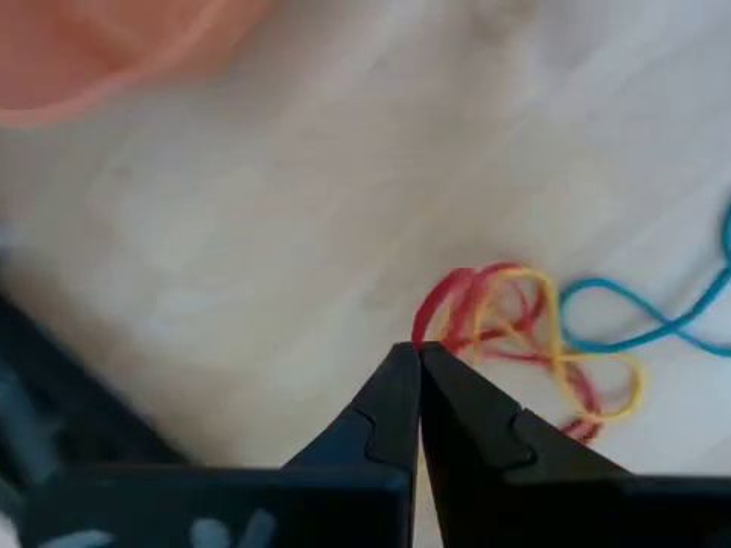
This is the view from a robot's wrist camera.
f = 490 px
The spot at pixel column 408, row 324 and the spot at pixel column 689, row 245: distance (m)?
0.102 m
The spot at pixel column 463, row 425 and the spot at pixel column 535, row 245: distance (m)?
0.121 m
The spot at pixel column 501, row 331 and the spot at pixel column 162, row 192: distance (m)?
0.137 m
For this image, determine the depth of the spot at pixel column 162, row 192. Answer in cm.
18.1 cm
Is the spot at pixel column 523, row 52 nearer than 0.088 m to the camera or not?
no
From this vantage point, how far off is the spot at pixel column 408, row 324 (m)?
0.189 m
